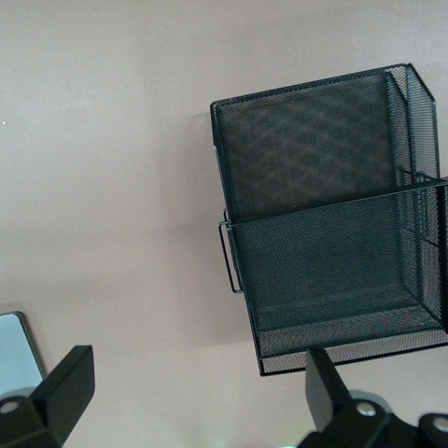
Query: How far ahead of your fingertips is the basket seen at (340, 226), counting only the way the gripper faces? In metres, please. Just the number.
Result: 0.386
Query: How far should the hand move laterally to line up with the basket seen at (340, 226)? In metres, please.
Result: right by 0.186
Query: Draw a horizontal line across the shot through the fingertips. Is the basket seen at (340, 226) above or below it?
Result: above
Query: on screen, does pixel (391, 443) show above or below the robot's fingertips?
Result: below
